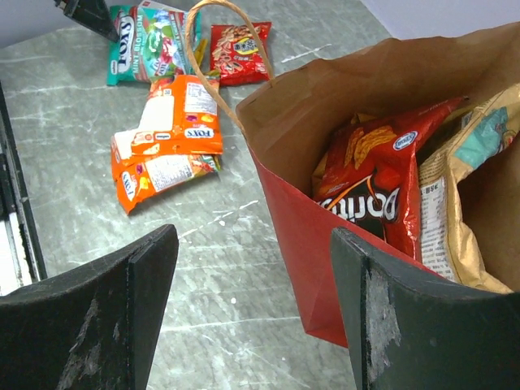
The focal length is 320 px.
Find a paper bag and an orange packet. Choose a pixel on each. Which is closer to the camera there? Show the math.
Paper bag: at (288, 119), depth ≈ 34.6 cm
Orange packet: at (179, 119), depth ≈ 48.1 cm
Compare the depths: 34.6 < 48.1
Closer to the camera: paper bag
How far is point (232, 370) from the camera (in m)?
0.404
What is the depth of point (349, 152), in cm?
38.5
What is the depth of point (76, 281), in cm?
8.1
